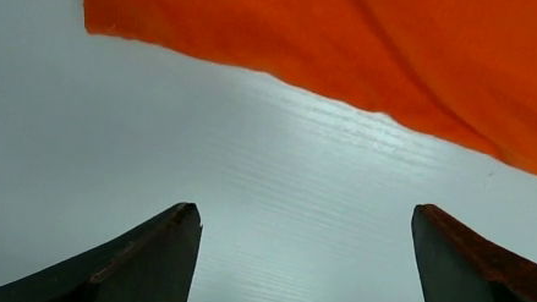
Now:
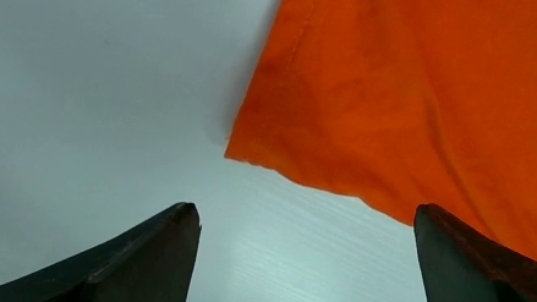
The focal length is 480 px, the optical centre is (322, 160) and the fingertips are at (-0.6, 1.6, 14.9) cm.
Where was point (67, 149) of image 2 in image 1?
out of view
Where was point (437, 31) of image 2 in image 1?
out of view
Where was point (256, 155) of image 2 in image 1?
[126, 23]
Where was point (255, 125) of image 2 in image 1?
out of view
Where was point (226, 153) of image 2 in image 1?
[88, 23]
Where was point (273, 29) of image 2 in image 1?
out of view
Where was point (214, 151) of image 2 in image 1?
[73, 22]
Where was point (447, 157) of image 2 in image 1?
out of view
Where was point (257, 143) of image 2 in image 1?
[123, 3]
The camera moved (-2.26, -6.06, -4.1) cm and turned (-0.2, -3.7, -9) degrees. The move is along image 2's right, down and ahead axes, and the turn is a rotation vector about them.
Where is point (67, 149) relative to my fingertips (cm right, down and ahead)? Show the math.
Same point in image 1: out of view, so can't triangulate
Depth by eye: about 24.0 cm
Right of the camera: about -12.9 cm
Down from the camera: about -0.6 cm
Offset = (right, down, depth) - fingertips = (-12.9, -0.6, 24.0) - (-0.6, 1.6, 14.9) = (-12.3, -2.2, 9.1) cm
Between the fingers? no
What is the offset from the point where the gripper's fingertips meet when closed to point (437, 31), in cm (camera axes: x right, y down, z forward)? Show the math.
Same point in image 1: out of view, so can't triangulate
Depth by eye: about 20.0 cm
Right of the camera = (x - centre x) * depth / focal length = (437 - 322) * 20.0 / 480 = 4.8 cm
Down from the camera = (y - centre y) * depth / focal length = (31 - 160) * 20.0 / 480 = -5.4 cm
Offset = (right, down, depth) - fingertips = (4.8, -5.4, 20.0) - (-0.6, 1.6, 14.9) = (5.4, -7.0, 5.1) cm
Between the fingers? no
